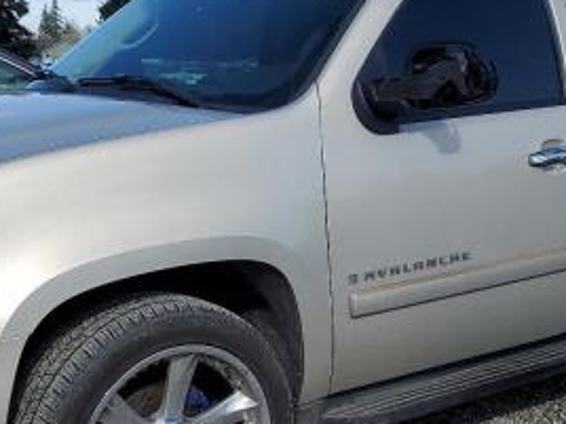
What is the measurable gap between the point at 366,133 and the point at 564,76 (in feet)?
3.22

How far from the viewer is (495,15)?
3856 millimetres

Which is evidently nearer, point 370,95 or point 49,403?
point 49,403

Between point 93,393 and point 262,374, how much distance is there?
0.54 meters

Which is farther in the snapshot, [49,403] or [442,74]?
[442,74]

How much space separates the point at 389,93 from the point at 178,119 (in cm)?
64

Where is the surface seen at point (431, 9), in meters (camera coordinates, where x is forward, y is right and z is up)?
(3.68, 0.48, 0.66)

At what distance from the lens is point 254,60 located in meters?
3.55

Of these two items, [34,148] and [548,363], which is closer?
[34,148]

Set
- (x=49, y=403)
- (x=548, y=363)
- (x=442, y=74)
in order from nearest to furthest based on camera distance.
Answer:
(x=49, y=403) → (x=442, y=74) → (x=548, y=363)

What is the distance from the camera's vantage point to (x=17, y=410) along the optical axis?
2.75 meters

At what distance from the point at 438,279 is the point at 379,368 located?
337 mm

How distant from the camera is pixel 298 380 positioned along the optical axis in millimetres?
3318

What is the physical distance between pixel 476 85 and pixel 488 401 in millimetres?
1658

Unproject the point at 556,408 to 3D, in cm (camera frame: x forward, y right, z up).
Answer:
(455, 114, -81)

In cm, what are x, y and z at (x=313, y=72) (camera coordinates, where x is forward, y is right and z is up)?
(333, 9, 41)

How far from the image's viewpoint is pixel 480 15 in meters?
3.82

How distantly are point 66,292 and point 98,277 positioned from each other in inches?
3.7

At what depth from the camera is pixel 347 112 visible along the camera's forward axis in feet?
10.8

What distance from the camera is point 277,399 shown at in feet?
10.3

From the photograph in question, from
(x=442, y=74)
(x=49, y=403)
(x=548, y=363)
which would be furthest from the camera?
(x=548, y=363)

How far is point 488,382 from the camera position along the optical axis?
12.3 ft

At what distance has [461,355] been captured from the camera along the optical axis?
12.1 feet
